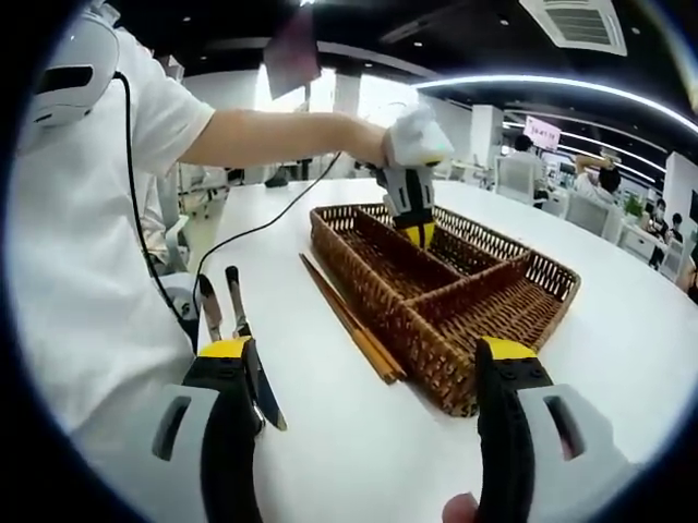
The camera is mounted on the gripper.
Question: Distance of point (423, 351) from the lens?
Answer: about 151 millimetres

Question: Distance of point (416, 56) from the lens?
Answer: about 2971 millimetres

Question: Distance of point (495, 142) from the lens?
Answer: about 4022 millimetres

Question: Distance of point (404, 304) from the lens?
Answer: about 169 millimetres

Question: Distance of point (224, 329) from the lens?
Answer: about 188 millimetres

